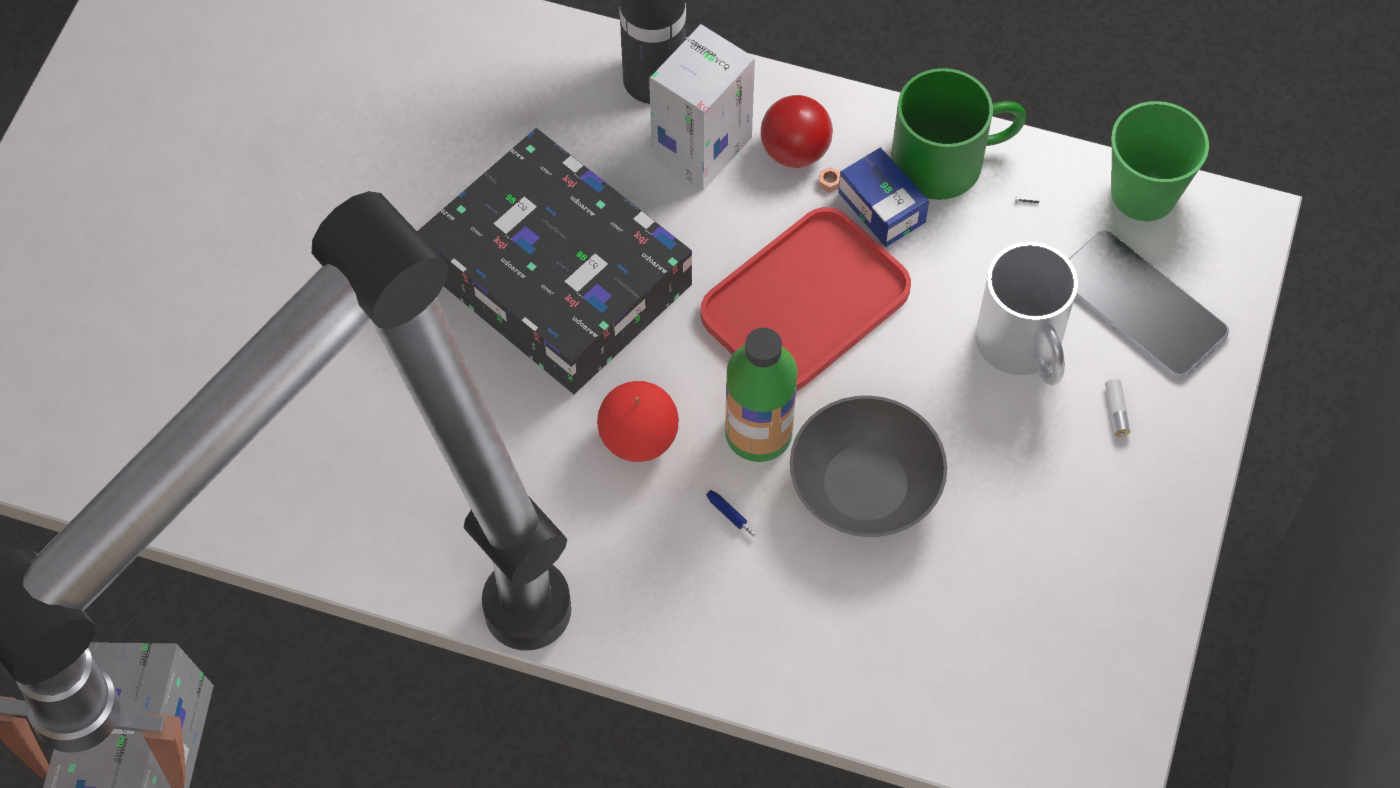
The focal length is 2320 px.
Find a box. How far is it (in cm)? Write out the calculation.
Location: (557, 259)
Edges: (469, 186), (642, 330)
Size in the image = sqrt((642 - 469)^2 + (330 - 186)^2) = 225 px
Real size ≈ 20.2 cm
Distance = focal length * real size / size in the image = 2320 * 20.2 / 225 = 208.3 cm
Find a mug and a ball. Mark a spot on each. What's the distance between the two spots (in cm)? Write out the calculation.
Mug: at (947, 131), depth ≈ 216.9 cm
Ball: at (796, 131), depth ≈ 210.0 cm
Difference in the image plane ≈ 14.4 cm
Depth difference = 216.9 - 210.0 = 6.9 cm
Straight-line distance = sqrt(difference in the image plane^2 + depth difference^2) = sqrt(14.4^2 + 6.9^2) = 16.0 cm
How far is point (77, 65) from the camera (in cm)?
220.7
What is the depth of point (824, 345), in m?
2.06
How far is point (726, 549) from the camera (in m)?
1.97
